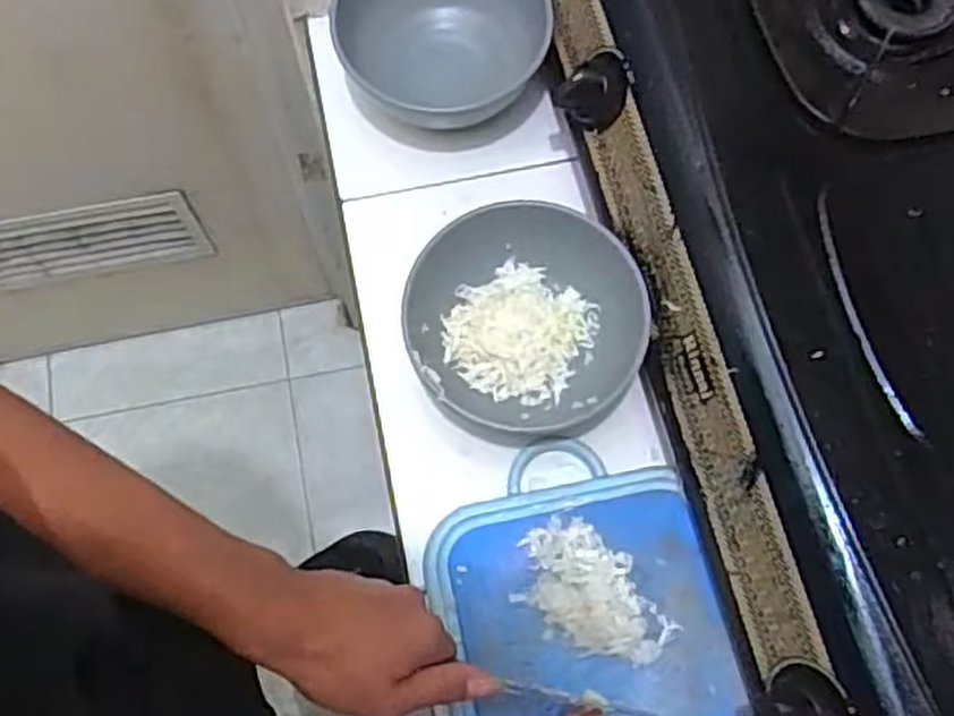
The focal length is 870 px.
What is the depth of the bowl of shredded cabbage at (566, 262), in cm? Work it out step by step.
Edge pixels: (401, 316), (650, 316)
Physical span ≈ 17.0 cm
Apparent span = 650 − 401 = 249 px
Depth = focal length × physical span / apparent span = 870 × 17.0 / 249 = 59.4 cm
